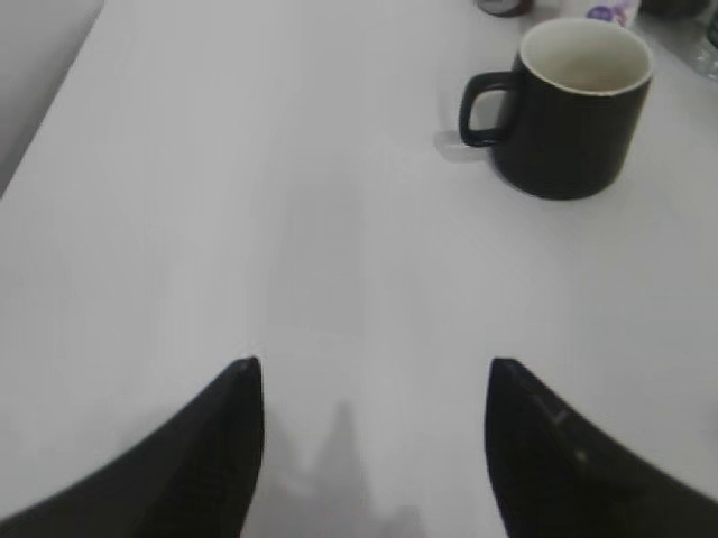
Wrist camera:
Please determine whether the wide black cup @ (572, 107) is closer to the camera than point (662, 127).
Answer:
yes
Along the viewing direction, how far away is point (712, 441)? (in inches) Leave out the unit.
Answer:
10.7
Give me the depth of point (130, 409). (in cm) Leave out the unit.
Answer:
29.1
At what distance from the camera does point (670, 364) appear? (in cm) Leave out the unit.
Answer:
29.8
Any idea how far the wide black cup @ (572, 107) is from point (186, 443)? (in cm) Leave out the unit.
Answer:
30.5
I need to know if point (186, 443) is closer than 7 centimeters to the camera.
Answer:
no
